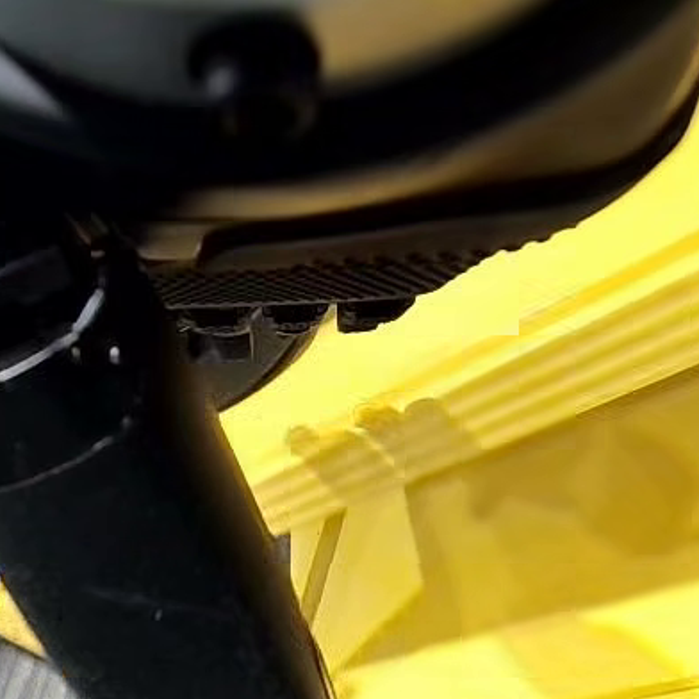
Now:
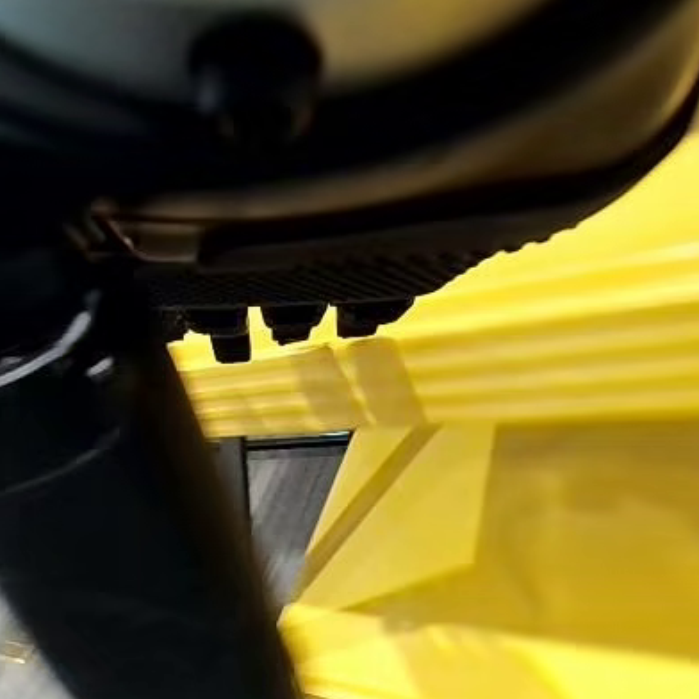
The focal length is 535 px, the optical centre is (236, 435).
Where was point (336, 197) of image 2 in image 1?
on the gripper
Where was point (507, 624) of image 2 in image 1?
[467, 626]
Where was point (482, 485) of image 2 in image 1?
[406, 516]
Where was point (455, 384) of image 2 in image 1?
[320, 486]
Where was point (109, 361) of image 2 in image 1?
on the gripper
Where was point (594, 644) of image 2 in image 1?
[534, 615]
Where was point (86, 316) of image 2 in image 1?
on the gripper
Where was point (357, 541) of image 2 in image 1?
[327, 601]
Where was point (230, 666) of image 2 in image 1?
on the gripper
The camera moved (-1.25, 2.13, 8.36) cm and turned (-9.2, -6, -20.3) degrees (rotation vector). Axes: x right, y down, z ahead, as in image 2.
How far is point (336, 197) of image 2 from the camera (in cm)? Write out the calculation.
Same point in image 1: it moves with the camera, so can't triangulate
Depth by eye: about 5.6 cm
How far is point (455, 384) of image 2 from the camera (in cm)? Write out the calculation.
Same point in image 1: (320, 486)
Lens distortion: small
Corrected for the turn = (320, 486) rotated by (9.2, 6, 20.3) degrees = (368, 438)
Disparity in x = 368 - 455 = -87 px
Pixels from centre = 368 - 236 = 132 px
Depth = (focal length * move right - pixels from centre * move ahead) / disparity = (535 * (-1.25) - 132 * 8.36) / (-87) = (-668.75 - 1103.52) / (-87) = -1772.27 / (-87) = 20.4 cm
